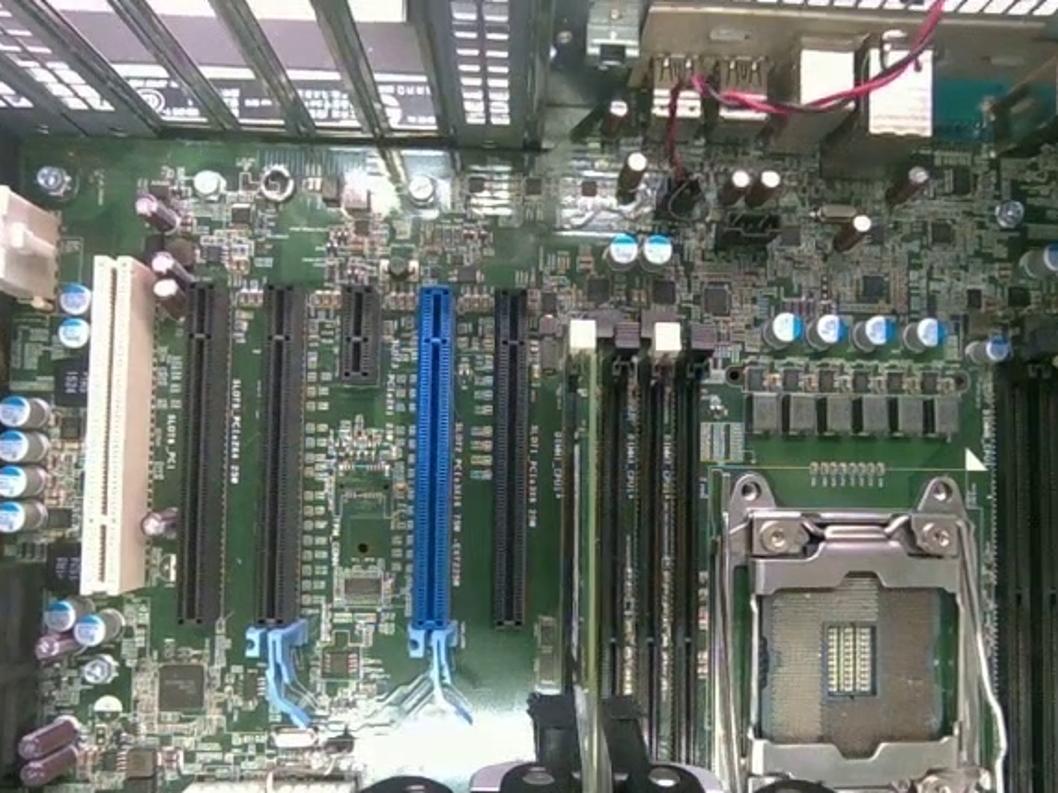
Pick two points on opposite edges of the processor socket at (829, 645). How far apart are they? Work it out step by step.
Physical span ≈ 7.8 cm
Opposite edges: (716, 643), (983, 648)
Apparent span = √((983 − 716)² + (648 − 643)²) = 267 px
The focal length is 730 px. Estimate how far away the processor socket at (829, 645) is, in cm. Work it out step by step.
Distance from the camera = focal length × physical span / apparent span = 730 × 7.8 / 267 = 21.3 cm
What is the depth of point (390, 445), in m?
0.202
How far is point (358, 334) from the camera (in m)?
0.196
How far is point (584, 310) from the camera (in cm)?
20.6
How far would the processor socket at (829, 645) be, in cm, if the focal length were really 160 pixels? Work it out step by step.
Distance from the camera = focal length × physical span / apparent span = 160 × 7.8 / 267 = 4.7 cm
